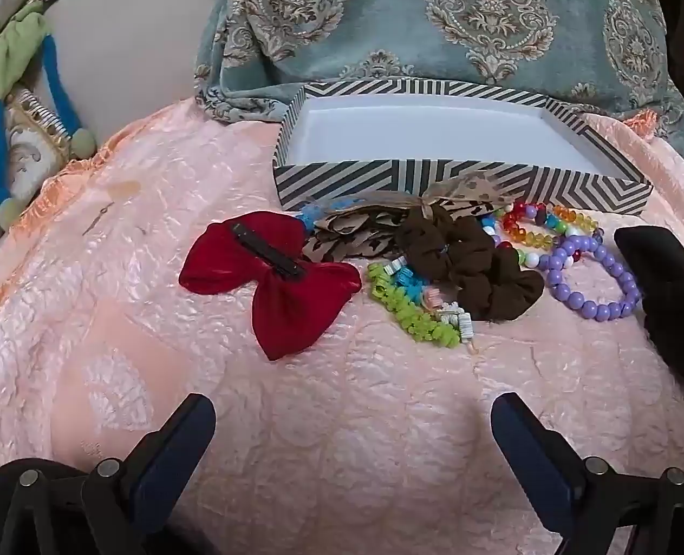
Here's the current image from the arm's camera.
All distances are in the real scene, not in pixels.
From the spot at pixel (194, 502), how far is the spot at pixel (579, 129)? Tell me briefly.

18.7 inches

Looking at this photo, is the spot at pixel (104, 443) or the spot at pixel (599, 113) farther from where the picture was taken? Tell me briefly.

the spot at pixel (599, 113)

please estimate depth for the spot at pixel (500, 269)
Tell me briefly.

Depth: 5.7 inches.

